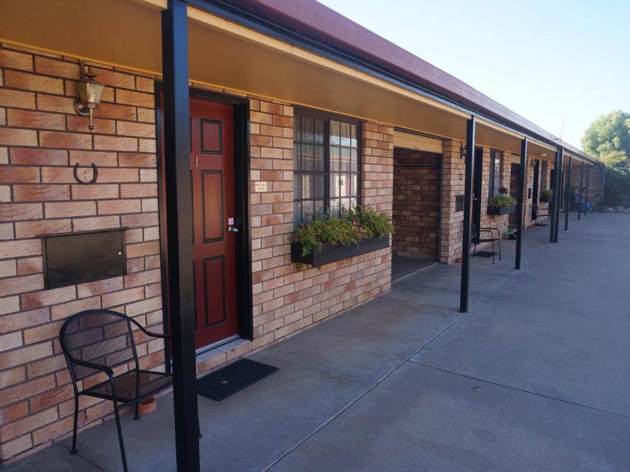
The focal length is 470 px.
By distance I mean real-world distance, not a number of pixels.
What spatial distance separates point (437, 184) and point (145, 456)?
723 cm

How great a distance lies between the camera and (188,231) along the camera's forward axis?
2.04 metres

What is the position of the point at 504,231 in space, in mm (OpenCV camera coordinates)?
(4954, -127, 12268)

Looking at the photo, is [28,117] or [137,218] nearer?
[28,117]

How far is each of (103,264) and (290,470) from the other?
1.69m

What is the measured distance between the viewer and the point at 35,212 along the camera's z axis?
2.69m

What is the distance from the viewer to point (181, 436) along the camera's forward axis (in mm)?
2149

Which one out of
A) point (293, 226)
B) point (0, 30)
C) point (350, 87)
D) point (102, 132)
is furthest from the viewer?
point (293, 226)

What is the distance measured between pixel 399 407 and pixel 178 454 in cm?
166

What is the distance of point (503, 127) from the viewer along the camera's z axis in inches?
257

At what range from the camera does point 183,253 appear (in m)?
2.03

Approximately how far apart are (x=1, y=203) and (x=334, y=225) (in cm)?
292

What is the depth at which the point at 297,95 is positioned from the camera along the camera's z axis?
163 inches

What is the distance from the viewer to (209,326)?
4.05 metres

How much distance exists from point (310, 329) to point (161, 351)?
1840 mm

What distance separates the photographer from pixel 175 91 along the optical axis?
1959mm

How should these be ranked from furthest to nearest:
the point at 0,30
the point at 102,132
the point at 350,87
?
1. the point at 350,87
2. the point at 102,132
3. the point at 0,30

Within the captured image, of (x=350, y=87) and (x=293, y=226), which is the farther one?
(x=293, y=226)

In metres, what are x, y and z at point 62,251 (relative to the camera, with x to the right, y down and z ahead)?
(-1.48, 0.09, 2.81)

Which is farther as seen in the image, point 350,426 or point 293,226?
point 293,226

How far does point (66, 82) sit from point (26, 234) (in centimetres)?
91

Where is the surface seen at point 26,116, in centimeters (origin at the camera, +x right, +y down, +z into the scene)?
(-157, -66, 263)

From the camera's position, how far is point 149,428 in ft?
9.88
